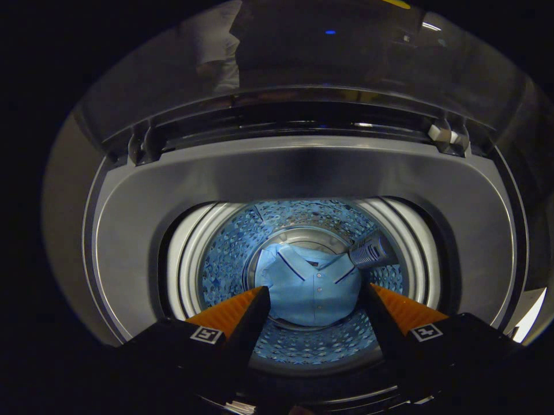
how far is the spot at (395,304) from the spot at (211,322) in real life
12.3 cm
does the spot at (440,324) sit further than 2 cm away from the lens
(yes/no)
yes
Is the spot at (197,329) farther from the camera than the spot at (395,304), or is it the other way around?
the spot at (395,304)
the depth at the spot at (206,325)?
8.5 cm
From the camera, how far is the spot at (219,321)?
9.3 cm
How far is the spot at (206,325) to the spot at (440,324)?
12.8 cm
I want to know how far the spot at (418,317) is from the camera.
6.8 cm
